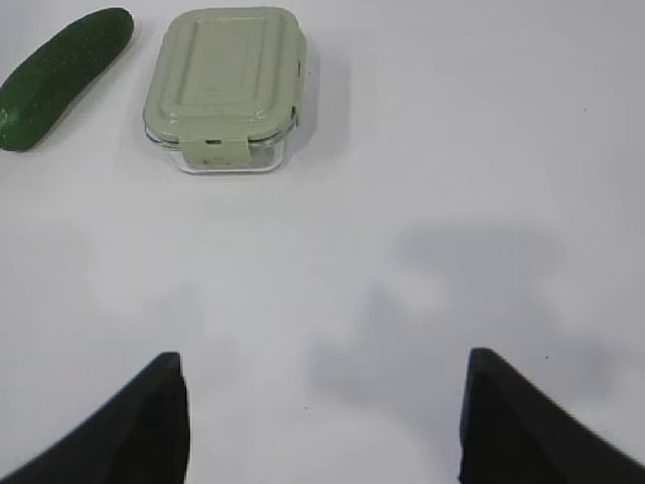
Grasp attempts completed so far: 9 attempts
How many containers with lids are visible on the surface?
There is one container with a lid.
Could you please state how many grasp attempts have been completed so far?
A total of 9 grasp attempts have been completed so far.
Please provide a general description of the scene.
A white surface holds a dark green cucumber and a clear container with a pale green lid, both near the upper left. Most of the surface is otherwise empty, with some soft shadows across it. Two dark gripper fingers extend into view from the lower corners.
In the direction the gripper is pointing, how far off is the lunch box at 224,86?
33.9 centimeters
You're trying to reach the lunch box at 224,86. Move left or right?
left
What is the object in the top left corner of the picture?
A dark green cucumber
